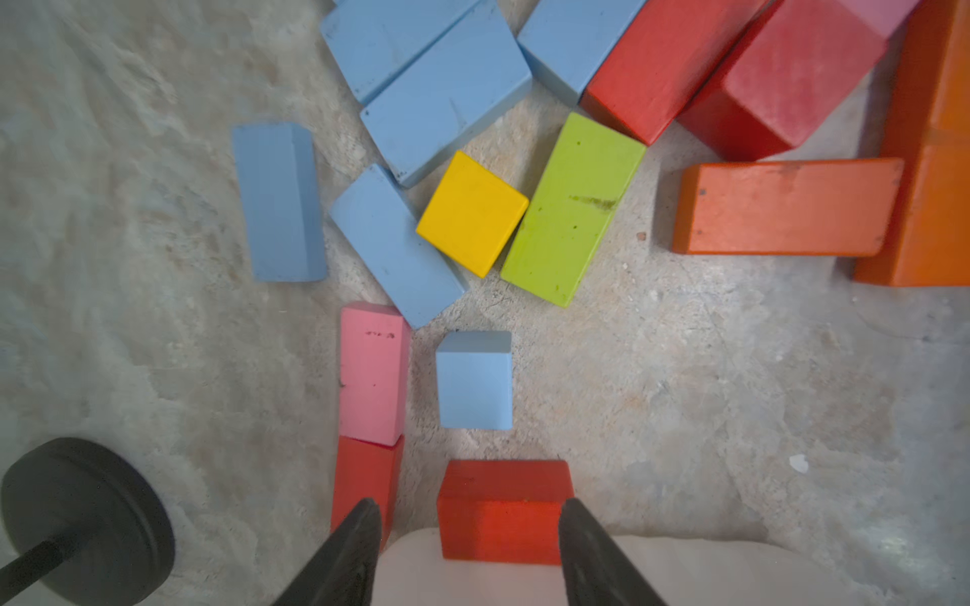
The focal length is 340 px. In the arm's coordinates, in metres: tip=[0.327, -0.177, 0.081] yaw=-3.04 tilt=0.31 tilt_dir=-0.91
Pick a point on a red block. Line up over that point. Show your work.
Red block: at (500, 508)
Spot straight below the gripper: (487, 435)
Offset right in the image ≈ 0.005 m
Offset up in the image ≈ -0.033 m
Image right, in the arm's axes = (cos(yaw), sin(yaw)) = (cos(-3.04), sin(-3.04)) = (-0.995, -0.101)
Image up, in the arm's axes = (-sin(yaw), cos(yaw)) = (0.101, -0.995)
Move = offset right × image right + offset up × image up = 0.005 × (-0.995, -0.101) + (-0.033) × (0.101, -0.995) = (-0.008, 0.032) m
New position = tip + move = (0.327, -0.177) + (-0.008, 0.032) = (0.319, -0.145) m
Length of the move = √((-0.008)² + 0.032²) = 0.033 m
Lined up before moving (within 0.02 m)? 0.033 ≥ 0.02, so no
